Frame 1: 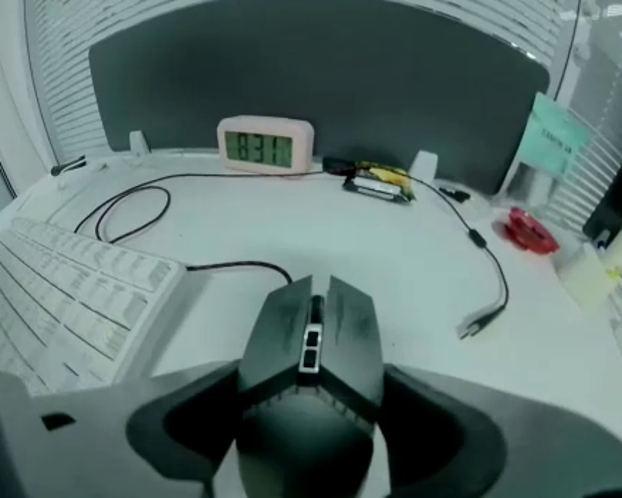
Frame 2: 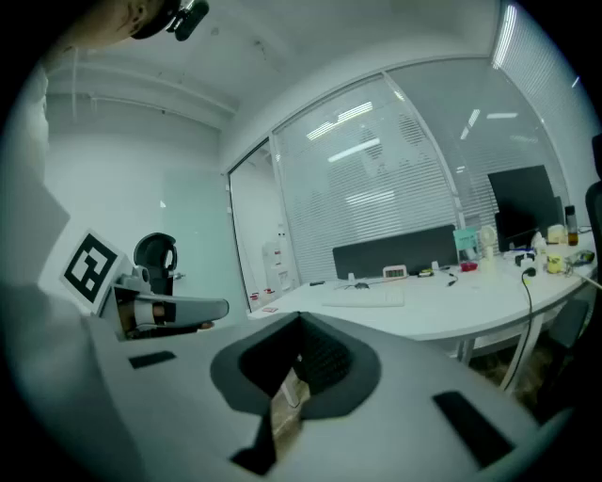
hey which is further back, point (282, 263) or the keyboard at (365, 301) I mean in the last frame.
Point (282, 263).
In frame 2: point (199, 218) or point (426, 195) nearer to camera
Point (426, 195).
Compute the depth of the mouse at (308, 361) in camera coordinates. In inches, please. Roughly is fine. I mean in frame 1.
4 inches.
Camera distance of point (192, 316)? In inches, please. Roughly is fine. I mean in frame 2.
5 inches.
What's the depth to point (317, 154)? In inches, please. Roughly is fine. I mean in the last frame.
44 inches.
